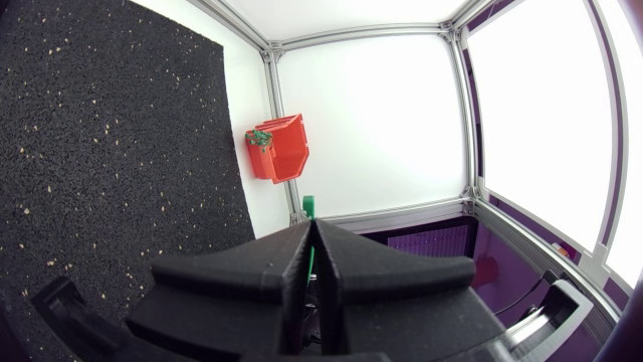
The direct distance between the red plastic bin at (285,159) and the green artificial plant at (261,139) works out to 9.7 inches.
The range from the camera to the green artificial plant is 19.4 inches.
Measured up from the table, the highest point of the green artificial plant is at 3.2 inches.
